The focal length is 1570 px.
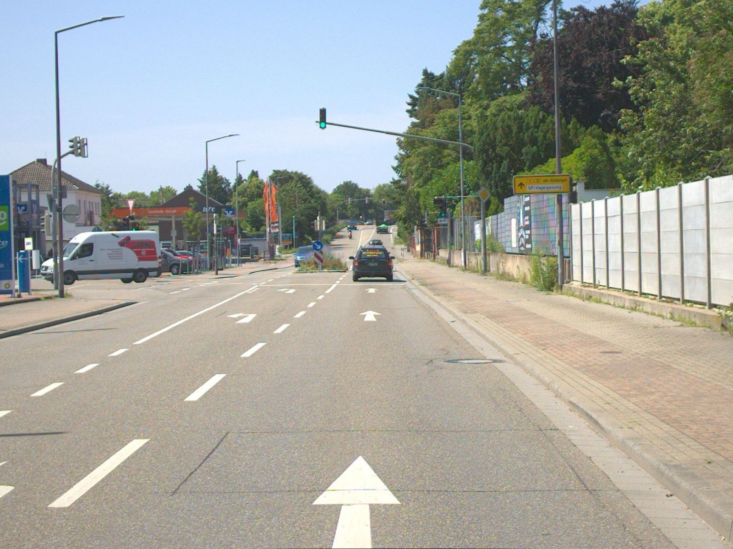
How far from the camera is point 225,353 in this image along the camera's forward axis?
853 inches

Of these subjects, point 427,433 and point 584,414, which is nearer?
point 427,433

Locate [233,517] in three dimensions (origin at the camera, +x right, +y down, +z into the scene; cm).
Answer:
(-74, 134, 871)

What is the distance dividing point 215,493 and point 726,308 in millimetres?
16202

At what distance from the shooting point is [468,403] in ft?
47.9

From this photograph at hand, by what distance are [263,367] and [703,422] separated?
7.78m

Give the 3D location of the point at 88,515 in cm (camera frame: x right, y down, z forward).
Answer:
(-154, 133, 875)

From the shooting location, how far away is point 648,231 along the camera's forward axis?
31.2 meters

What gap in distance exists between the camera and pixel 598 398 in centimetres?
1426

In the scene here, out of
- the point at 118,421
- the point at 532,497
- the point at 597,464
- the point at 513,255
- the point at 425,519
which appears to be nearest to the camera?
the point at 425,519

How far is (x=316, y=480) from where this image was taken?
9.97 metres

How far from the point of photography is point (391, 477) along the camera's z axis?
1014cm

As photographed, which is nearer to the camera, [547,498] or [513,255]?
[547,498]

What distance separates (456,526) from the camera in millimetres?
8444

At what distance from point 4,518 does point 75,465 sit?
2193 mm

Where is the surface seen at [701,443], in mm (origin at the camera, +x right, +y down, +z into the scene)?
(2357, 1179, 11008)

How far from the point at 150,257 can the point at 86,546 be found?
232 ft

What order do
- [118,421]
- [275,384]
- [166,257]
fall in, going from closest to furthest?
[118,421]
[275,384]
[166,257]

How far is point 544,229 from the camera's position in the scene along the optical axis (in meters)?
49.9

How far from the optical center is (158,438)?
12.3 m

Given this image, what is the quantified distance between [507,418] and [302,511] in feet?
15.9

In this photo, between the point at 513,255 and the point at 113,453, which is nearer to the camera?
the point at 113,453

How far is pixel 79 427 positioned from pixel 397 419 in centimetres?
265
